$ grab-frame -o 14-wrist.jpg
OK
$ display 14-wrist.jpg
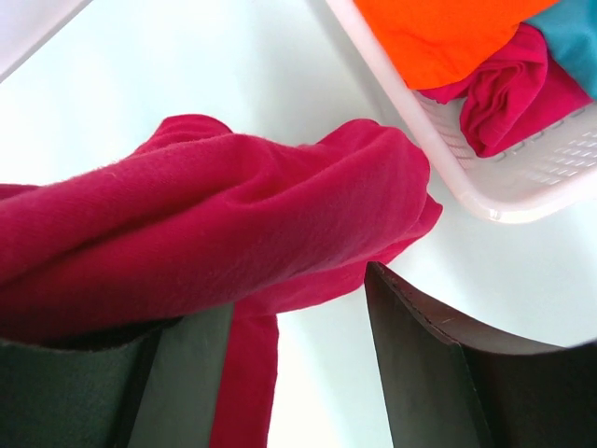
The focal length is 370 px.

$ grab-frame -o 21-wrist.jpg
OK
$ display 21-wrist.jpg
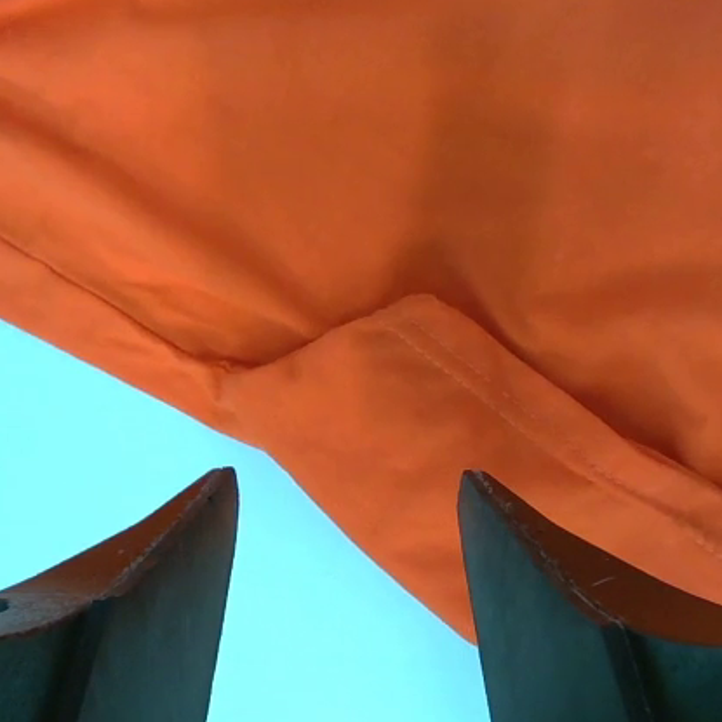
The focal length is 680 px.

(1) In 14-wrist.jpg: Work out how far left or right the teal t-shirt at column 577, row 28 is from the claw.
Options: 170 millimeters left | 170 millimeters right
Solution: 170 millimeters right
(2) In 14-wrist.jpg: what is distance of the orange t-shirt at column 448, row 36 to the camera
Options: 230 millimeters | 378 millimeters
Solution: 230 millimeters
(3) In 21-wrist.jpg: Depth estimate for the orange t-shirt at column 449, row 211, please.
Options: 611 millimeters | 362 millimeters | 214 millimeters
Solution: 214 millimeters
